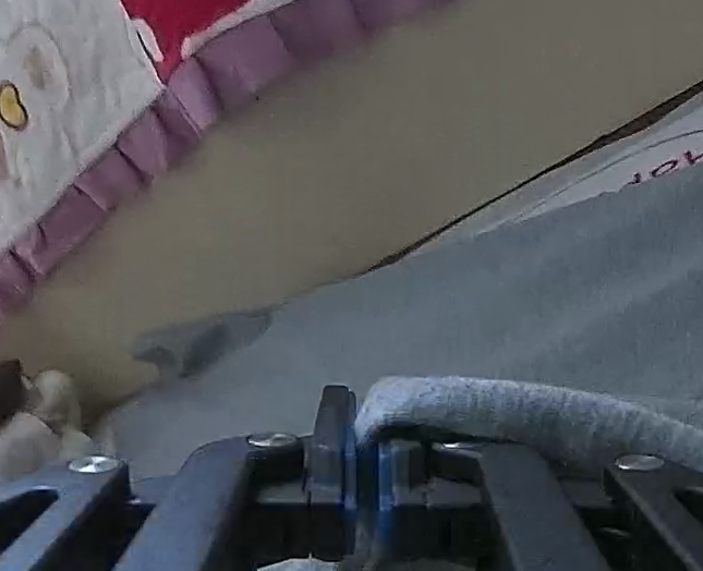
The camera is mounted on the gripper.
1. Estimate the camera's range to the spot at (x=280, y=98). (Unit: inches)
Looks like 23.5 inches.
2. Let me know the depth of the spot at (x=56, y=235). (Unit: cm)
Roughly 70.9 centimeters.
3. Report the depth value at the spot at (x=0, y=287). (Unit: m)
The depth is 0.765 meters.
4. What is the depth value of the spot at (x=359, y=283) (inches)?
About 24.8 inches.
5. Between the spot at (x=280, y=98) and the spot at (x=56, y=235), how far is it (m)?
About 0.263 meters, straight-line.
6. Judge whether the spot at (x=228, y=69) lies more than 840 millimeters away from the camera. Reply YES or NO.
NO.
